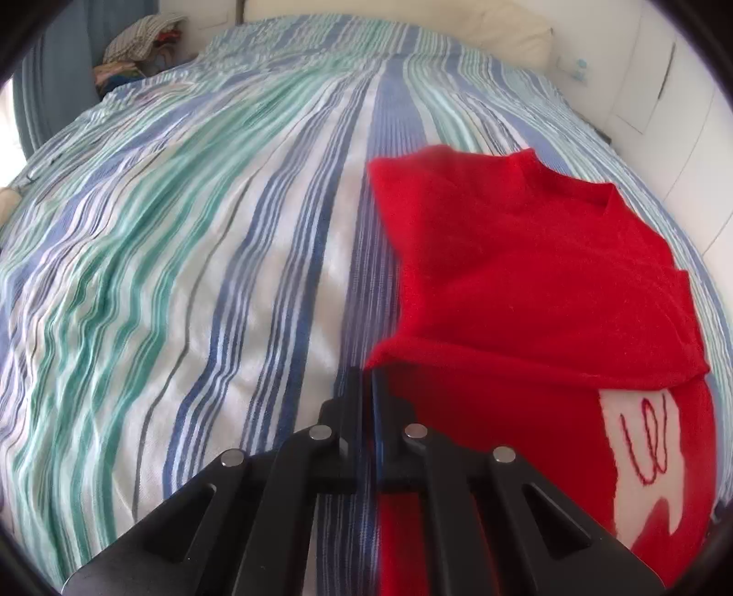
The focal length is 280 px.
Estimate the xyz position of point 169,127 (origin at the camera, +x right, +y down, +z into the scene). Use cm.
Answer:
(-23.7, -21.4, 23.5)

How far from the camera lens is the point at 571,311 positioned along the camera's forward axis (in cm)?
11.9

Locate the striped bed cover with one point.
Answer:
(183, 275)

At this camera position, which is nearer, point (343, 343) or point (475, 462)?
point (475, 462)

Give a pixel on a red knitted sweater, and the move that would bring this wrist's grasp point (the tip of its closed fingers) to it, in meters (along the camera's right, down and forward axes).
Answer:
(527, 275), offset (0.085, -0.049, -0.003)

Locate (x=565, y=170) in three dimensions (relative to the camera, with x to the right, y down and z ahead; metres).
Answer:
(0.245, -0.161, 0.250)

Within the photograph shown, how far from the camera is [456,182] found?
167mm

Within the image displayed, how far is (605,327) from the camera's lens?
0.376 feet

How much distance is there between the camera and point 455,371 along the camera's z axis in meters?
0.104

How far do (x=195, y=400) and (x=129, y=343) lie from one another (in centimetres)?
4.8

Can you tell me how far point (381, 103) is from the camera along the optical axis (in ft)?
0.940

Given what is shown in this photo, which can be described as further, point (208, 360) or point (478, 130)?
point (478, 130)

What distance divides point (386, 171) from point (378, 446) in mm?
152

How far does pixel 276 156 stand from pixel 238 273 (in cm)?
11.5

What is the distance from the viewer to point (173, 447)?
0.253ft

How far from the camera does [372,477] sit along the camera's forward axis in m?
0.083

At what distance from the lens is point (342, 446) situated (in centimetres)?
7.1

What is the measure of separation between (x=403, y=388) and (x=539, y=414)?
0.062 metres

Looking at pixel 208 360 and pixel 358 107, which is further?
pixel 358 107
